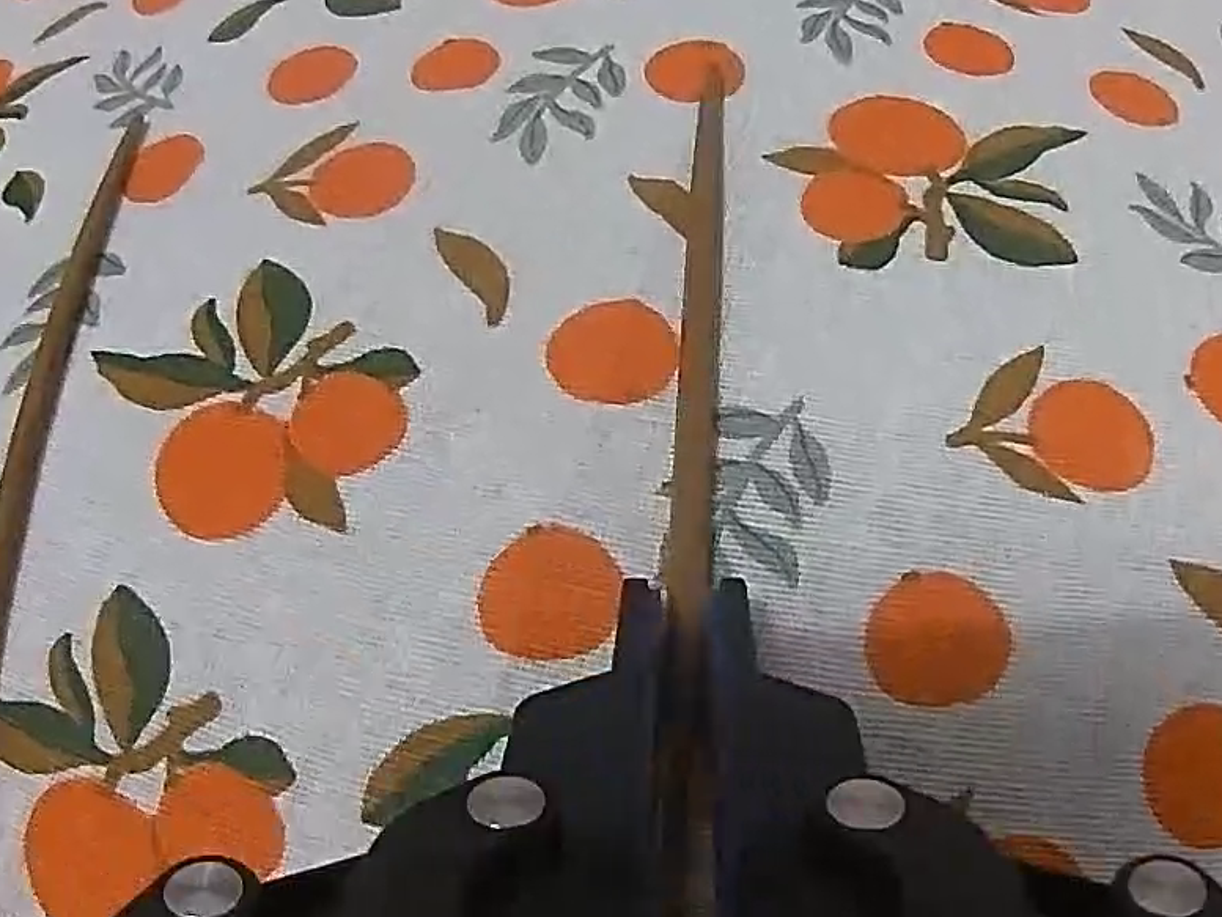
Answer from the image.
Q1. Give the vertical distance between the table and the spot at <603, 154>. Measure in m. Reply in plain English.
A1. The spot at <603, 154> is 0.000 m above the table.

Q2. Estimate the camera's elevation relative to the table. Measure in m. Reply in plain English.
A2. The lens's height over the table is 0.127 m.

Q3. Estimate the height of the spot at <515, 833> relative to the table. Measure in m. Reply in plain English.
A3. Measured up from the table, the spot at <515, 833> is at 0.045 m.

